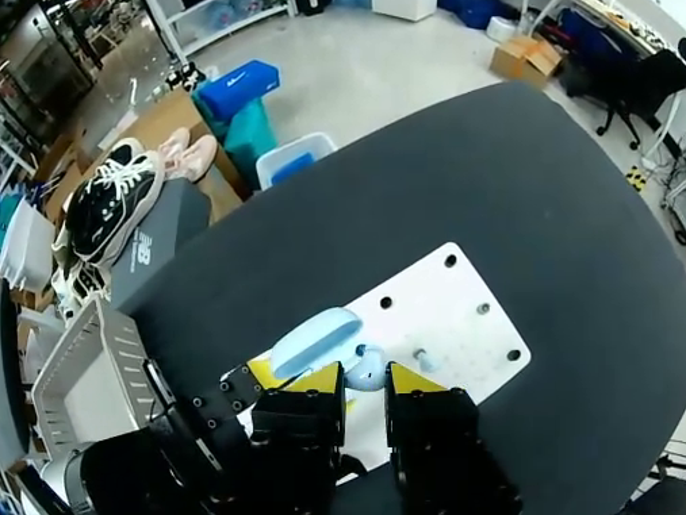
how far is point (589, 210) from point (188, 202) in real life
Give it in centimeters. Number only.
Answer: 75.0
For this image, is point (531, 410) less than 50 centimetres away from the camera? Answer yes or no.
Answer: Yes
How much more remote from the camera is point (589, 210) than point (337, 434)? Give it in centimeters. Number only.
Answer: 21.2
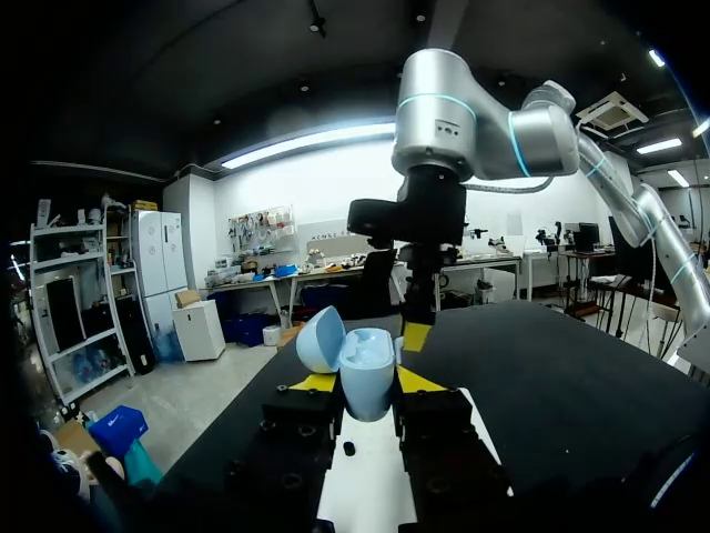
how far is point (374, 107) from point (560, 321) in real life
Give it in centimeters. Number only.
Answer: 305.7
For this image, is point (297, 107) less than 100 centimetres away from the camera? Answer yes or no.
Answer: No
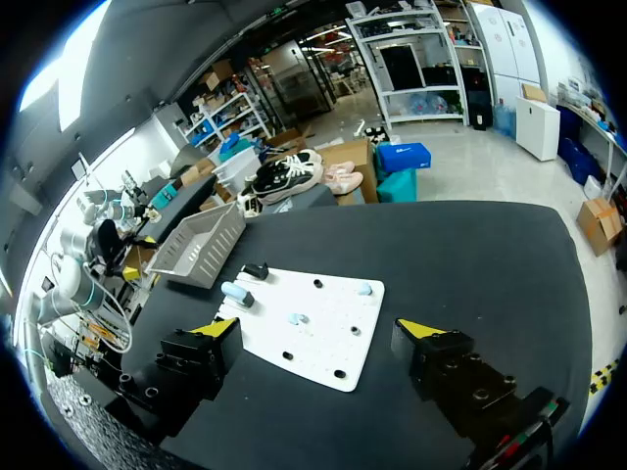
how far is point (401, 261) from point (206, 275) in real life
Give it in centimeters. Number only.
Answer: 41.8
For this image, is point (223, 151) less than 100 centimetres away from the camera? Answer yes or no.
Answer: No
